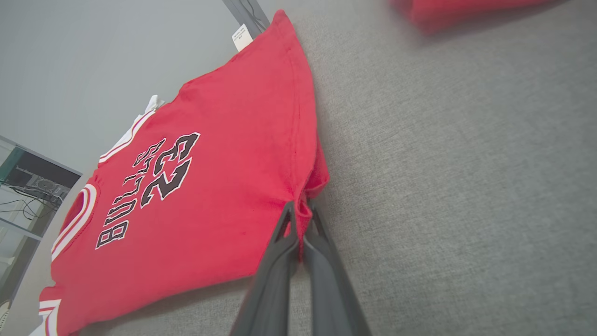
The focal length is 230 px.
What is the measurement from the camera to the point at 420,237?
0.11 meters

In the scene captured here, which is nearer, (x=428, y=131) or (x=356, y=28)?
(x=428, y=131)

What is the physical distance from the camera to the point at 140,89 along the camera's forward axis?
2.353 ft

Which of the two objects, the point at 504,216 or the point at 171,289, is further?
the point at 171,289

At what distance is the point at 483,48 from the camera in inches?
5.12

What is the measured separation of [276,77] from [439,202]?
17.6cm

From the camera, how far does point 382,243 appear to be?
11.4cm

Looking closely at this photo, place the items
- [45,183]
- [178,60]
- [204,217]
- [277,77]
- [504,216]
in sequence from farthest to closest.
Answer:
[45,183] > [178,60] > [277,77] > [204,217] > [504,216]

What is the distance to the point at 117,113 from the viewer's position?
2.523ft

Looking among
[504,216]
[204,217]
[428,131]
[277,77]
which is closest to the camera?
[504,216]

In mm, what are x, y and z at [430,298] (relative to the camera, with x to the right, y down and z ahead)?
(57, 56, 95)

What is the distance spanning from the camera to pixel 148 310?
17.2cm

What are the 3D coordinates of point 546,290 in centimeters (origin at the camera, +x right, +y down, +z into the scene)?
(9.1, 4.5, 7.8)

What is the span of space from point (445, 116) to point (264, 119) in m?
0.13

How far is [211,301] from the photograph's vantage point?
0.495ft

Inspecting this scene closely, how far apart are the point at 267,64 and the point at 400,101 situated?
0.15 m

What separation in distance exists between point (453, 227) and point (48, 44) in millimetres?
928

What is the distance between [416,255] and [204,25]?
0.72 m

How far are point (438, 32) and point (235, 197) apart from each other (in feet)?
0.59

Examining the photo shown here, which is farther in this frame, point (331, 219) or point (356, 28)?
point (356, 28)

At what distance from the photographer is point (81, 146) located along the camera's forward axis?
2.786 ft

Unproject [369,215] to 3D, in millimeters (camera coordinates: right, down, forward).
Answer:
(38, 26, 122)

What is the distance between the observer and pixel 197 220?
17.2 cm
